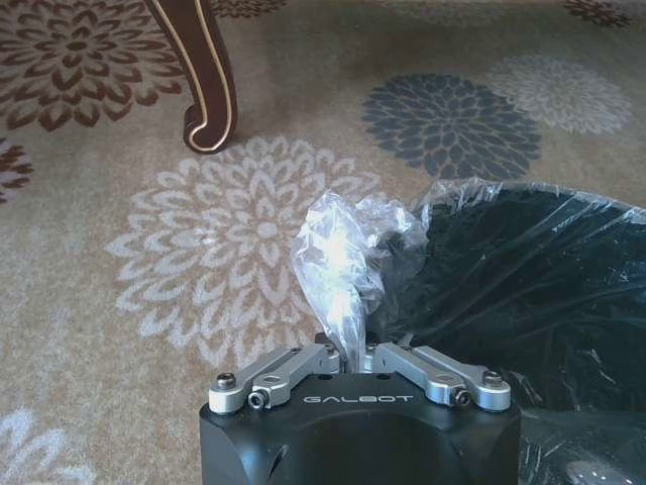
Operator: In three-dimensional space, how far apart are the spot at [461, 77] and the spot at [307, 279]?
Robot: 92.5 cm
Operator: How much further away from here is the spot at [461, 77] than the spot at [268, 147]?
Robot: 21.1 cm
Operator: In the actual world, the spot at [571, 61] is how far from the spot at [470, 86]?
Robot: 35.7 cm
Operator: Measure the spot at [296, 301] to the spot at [23, 325], straight line.
Robot: 34.2 cm
Operator: Tell me how far into the scene the spot at [23, 325] sits, measured from the camera.
Robot: 49.3 cm
Operator: Is it the case that the spot at [571, 61] is closer to the camera than the spot at [307, 279]?
Robot: no
